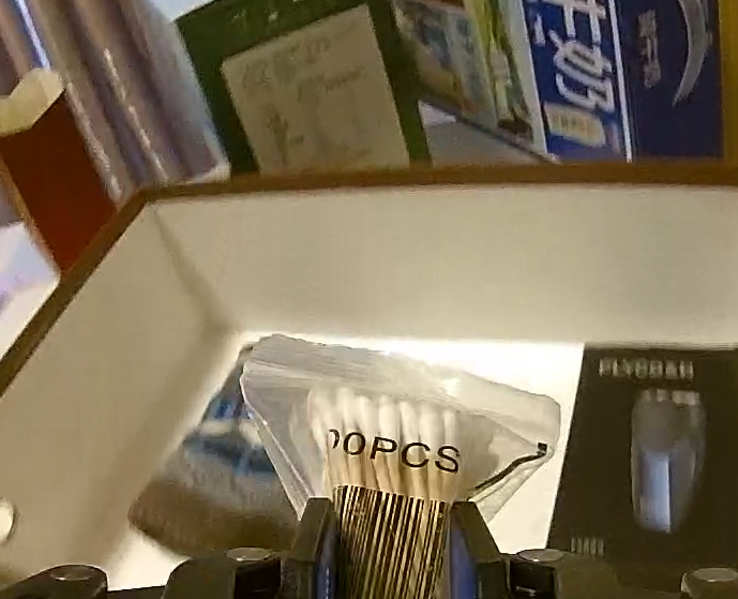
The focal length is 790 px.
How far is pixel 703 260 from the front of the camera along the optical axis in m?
0.357

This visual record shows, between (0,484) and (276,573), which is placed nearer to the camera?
(276,573)

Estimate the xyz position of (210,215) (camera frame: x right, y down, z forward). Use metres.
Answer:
(-0.089, -0.047, 0.443)

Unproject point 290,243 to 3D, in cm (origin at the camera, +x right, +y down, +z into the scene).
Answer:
(-4.3, -3.0, 43.6)

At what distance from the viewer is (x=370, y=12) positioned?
1.467ft

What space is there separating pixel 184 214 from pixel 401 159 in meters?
0.146

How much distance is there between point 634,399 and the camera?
330mm

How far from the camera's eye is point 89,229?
1.972 ft

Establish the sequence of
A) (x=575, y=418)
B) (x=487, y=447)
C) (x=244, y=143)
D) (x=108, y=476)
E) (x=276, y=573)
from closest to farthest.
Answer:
(x=276, y=573)
(x=487, y=447)
(x=575, y=418)
(x=108, y=476)
(x=244, y=143)

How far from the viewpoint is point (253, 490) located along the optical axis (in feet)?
1.226

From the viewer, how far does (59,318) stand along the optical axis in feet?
1.269

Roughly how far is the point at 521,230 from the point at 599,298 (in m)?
0.055

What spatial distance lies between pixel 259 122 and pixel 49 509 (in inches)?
9.67

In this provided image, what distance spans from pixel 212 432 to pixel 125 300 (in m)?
0.092

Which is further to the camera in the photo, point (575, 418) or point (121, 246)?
point (121, 246)

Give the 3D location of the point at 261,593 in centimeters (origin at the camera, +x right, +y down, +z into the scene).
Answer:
(-1.3, 3.6, 9.4)

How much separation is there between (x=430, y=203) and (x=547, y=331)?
3.81 inches

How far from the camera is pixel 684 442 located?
12.07 inches

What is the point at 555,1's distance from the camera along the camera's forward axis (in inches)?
18.05

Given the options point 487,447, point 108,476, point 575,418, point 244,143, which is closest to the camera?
point 487,447

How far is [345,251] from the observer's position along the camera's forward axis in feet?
1.405

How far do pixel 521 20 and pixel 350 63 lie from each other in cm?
12.5

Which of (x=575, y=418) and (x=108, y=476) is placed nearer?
(x=575, y=418)
